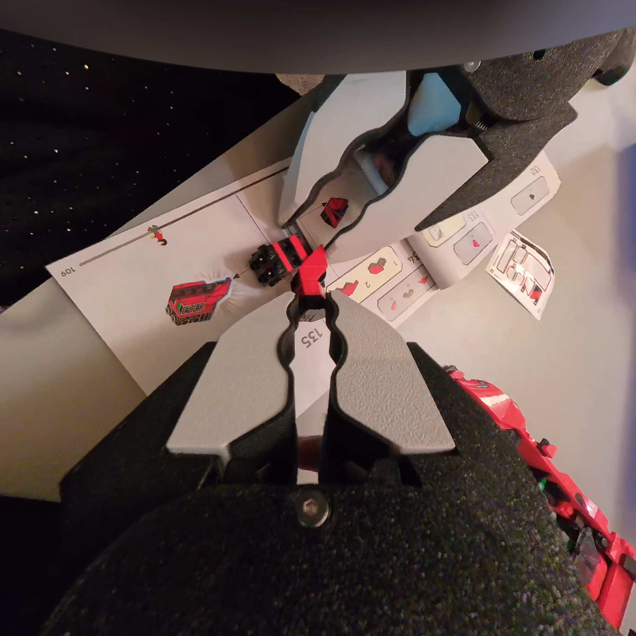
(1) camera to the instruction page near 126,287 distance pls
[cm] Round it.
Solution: 13 cm
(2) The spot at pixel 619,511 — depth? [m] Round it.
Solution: 0.23 m
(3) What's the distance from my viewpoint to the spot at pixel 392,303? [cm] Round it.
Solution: 18 cm
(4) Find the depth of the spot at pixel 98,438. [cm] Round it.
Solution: 12 cm
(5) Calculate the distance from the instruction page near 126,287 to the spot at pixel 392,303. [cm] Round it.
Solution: 15 cm
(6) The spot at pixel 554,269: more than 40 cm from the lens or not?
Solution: No
